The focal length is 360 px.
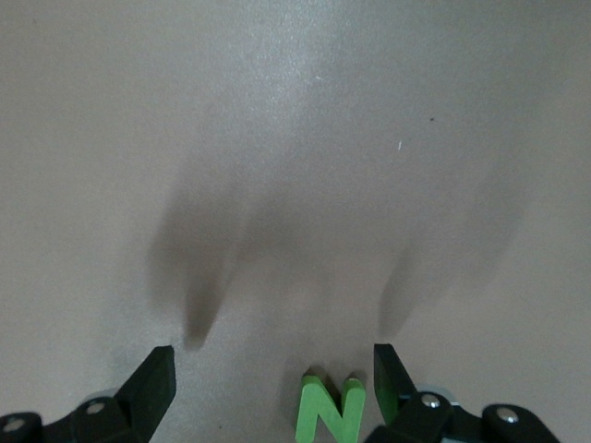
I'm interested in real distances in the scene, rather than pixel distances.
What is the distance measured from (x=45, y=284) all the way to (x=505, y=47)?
9.00 inches

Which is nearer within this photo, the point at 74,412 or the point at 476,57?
the point at 74,412

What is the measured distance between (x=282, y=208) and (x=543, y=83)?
0.420 ft

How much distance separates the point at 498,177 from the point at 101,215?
7.01 inches

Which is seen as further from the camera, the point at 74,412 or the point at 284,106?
the point at 284,106

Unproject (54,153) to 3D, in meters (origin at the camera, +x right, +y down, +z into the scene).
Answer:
(-0.104, -0.030, 0.152)

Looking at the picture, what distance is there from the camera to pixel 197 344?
165 mm

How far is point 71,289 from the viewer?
16.0cm

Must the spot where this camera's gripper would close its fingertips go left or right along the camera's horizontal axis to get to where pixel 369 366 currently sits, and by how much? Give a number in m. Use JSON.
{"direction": "right", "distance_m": 0.045}

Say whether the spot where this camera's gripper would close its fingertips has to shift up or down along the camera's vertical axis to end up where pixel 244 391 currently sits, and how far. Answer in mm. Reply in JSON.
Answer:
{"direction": "down", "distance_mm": 20}

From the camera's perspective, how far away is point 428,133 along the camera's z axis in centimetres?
15.7

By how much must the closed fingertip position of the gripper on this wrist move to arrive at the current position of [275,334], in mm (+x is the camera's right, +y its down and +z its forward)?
(1, -8, 2)

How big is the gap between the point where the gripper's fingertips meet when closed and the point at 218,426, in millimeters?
48

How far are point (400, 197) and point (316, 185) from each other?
3.8 cm

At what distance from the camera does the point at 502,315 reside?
16.9cm

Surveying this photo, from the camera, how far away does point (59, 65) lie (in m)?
0.148

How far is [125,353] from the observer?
0.539 feet

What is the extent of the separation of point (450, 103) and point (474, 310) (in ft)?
0.315

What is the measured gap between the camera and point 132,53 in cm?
14.8

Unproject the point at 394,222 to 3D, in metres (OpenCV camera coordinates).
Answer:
(0.044, 0.000, 0.161)

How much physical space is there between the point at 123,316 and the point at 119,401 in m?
0.056

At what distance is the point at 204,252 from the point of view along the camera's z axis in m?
0.160

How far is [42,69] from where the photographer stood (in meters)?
0.148

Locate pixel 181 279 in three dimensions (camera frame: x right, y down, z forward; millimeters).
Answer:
(-52, 25, 161)

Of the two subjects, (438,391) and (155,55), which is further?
(438,391)
